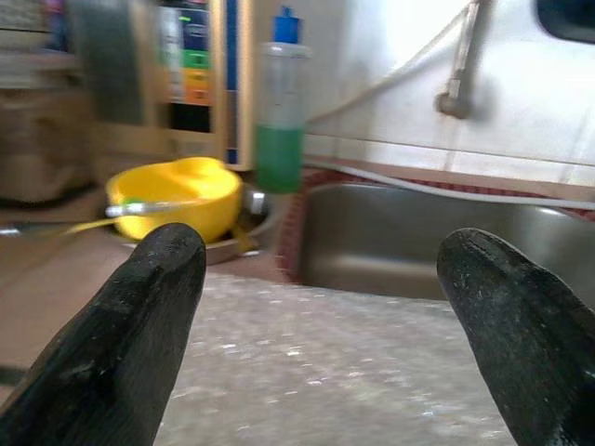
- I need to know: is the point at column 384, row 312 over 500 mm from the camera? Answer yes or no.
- no
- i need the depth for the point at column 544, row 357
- 64 mm
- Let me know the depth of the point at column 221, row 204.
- 315 mm
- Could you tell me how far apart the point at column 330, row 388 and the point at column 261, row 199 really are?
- 229 mm
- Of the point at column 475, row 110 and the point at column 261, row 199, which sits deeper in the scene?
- the point at column 475, row 110
